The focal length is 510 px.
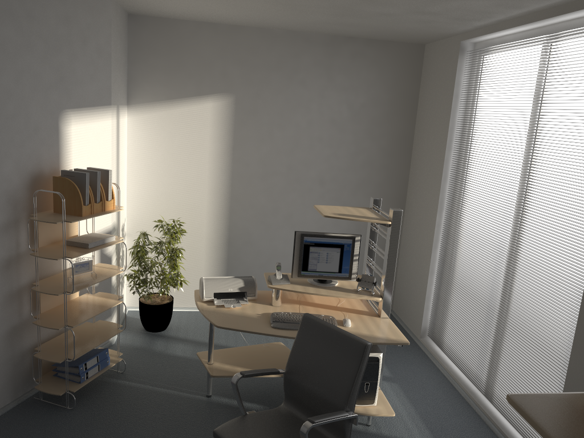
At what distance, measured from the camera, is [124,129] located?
486 cm

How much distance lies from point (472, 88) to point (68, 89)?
3.40 m

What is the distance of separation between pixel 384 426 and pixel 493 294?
1329 millimetres

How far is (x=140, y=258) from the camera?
4719mm

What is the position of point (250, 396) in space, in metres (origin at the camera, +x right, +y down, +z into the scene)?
(-0.32, 1.39, 3.96)

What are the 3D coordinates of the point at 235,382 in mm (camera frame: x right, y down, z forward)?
(-306, 883, 2725)

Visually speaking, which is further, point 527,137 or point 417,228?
point 417,228

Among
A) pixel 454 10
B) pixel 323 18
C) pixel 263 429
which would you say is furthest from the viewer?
pixel 323 18

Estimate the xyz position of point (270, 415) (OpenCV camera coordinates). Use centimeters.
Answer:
(-12, 111, 286)

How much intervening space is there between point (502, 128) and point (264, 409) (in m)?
2.93

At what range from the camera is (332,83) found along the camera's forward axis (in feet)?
17.2

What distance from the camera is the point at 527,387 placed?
11.6 feet

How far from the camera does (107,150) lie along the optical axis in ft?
13.9

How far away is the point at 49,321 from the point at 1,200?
2.96ft

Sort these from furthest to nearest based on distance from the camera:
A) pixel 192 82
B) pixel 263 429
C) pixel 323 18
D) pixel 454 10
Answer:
pixel 192 82, pixel 323 18, pixel 454 10, pixel 263 429

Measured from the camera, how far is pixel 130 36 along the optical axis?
485 cm

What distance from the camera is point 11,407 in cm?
358

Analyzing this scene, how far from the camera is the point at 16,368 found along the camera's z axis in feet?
11.9

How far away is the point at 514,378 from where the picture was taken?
12.0 feet

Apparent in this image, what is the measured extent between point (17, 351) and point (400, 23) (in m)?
3.90

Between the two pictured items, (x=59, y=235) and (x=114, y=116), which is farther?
(x=114, y=116)

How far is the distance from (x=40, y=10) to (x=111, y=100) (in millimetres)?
924

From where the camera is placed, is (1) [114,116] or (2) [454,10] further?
(1) [114,116]
